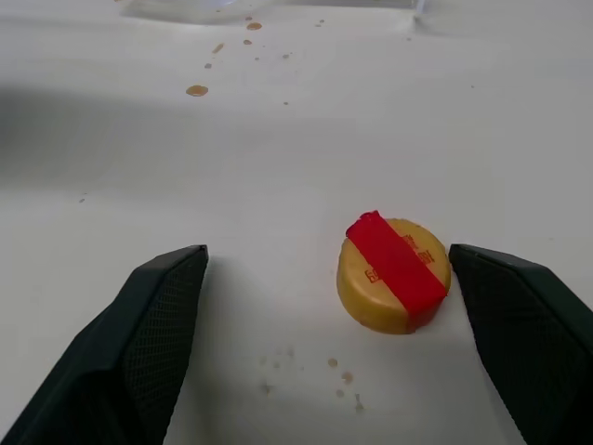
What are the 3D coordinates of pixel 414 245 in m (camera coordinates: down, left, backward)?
(0.006, -0.032, -0.101)

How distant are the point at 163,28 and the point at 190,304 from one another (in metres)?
0.190

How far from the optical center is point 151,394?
65mm

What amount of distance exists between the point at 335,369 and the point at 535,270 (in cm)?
5.3

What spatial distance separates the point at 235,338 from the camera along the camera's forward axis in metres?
0.100

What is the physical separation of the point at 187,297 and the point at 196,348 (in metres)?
0.022

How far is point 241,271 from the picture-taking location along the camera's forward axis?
0.369ft

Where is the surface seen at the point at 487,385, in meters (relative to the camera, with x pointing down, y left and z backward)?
(0.041, -0.048, -0.094)

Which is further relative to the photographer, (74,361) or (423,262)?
(423,262)

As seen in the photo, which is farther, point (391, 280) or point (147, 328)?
point (391, 280)

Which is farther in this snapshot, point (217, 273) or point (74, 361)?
point (217, 273)

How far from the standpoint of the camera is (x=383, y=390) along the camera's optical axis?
0.307ft

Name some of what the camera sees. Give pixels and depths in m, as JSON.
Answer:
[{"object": "yellow-and-red cap", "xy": [393, 272], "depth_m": 0.096}]

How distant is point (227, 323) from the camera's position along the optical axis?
0.103 metres

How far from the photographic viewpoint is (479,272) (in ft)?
0.287

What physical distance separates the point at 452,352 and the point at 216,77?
158mm

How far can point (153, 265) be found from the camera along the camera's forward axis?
0.256 feet

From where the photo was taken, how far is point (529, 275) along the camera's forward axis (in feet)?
0.241
